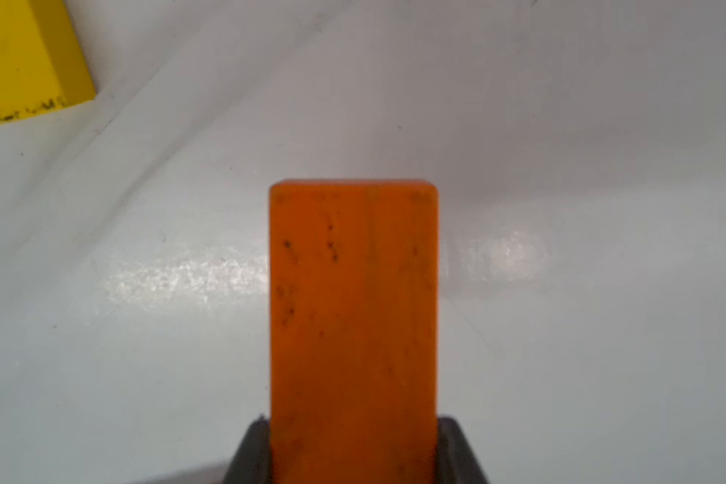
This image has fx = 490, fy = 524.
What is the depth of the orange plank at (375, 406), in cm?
8.1
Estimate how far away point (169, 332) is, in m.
0.159
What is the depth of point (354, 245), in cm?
8.1
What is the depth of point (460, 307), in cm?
14.9
